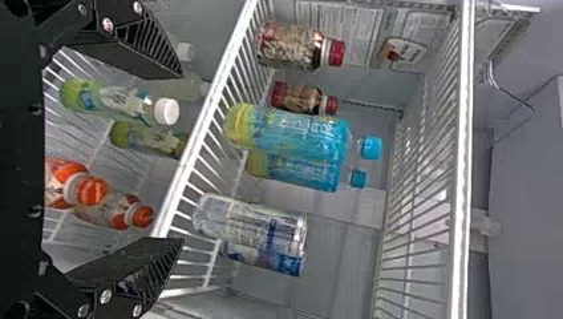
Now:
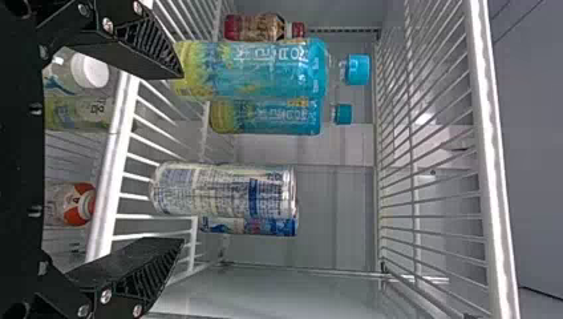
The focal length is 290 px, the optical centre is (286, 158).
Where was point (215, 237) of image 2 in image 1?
[229, 264]
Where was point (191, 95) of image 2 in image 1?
[239, 144]
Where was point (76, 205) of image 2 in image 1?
[124, 212]
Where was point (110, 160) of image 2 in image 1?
[175, 184]
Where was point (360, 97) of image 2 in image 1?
[379, 165]
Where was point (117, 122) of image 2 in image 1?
[185, 159]
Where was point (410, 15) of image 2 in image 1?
[426, 108]
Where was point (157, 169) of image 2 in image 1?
[202, 197]
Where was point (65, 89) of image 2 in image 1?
[146, 122]
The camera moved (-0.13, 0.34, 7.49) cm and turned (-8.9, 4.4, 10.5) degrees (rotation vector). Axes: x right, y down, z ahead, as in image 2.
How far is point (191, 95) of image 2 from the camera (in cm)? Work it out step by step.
Match in image 1: (239, 144)
Lens distortion: small
Corrected for the turn = (239, 144) rotated by (8.9, -4.4, -10.5) degrees = (209, 109)
Shift in x = 209 - 191 = 18 px
Pixels from centre = 209 - 286 = -77 px
Depth = (focal length · move right - pixels from centre · move ahead) / shift = (290 · (-0.13) - (-77) · 7.49) / 18 = (-37.7 - (-576.73)) / 18 = 539.03 / 18 = 29.9 cm
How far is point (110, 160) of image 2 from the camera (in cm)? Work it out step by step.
Match in image 1: (175, 184)
Lens distortion: small
Corrected for the turn = (175, 184) rotated by (8.9, -4.4, -10.5) degrees = (152, 162)
Shift in x = 152 - 110 = 42 px
Pixels from centre = 152 - 286 = -134 px
Depth = (focal length · move right - pixels from centre · move ahead) / shift = (290 · (-0.13) - (-134) · 7.49) / 42 = (-37.7 - (-1003.66)) / 42 = 965.96 / 42 = 23.0 cm
